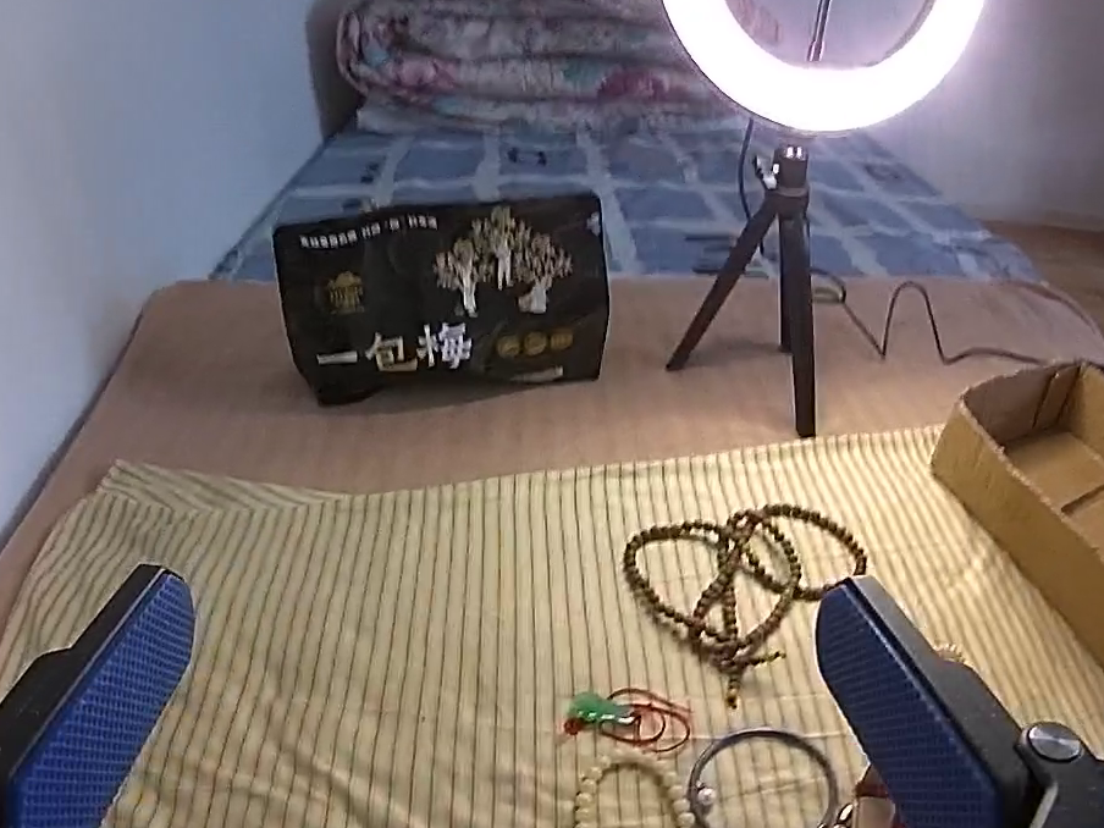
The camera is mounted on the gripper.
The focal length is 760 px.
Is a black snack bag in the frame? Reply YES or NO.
YES.
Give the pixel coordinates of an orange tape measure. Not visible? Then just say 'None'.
None
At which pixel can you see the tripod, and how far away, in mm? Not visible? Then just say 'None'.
(794, 254), 494 mm
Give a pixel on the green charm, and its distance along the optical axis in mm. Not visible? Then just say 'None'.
(617, 717), 328 mm
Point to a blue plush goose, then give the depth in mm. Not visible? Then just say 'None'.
None
